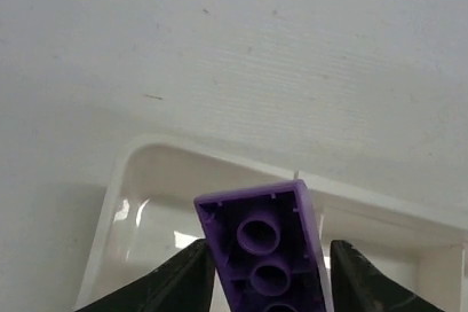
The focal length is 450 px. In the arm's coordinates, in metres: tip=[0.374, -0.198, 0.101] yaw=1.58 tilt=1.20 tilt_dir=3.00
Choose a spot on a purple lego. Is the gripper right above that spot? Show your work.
Purple lego: pixel (261, 234)
Where the gripper would land: (277, 249)
Offset right in the picture ~ -0.007 m
Offset up in the picture ~ 0.003 m
Picture right, in the arm's axes = (cos(yaw), sin(yaw)) = (cos(1.58), sin(1.58)) = (-0.009, 1.000)
Picture up, in the arm's axes = (-sin(yaw), cos(yaw)) = (-1.000, -0.009)
Move = offset right * picture right + offset up * picture up = -0.007 * (-0.009, 1.000) + 0.003 * (-1.000, -0.009) = (-0.003, -0.007) m
Target = tip + move = (0.374, -0.198) + (-0.003, -0.007) = (0.371, -0.205) m
Length of the move = sqrt((-0.003)**2 + (-0.007)**2) = 0.008 m
Lined up (within 0.02 m)? 0.008 < 0.02, so yes
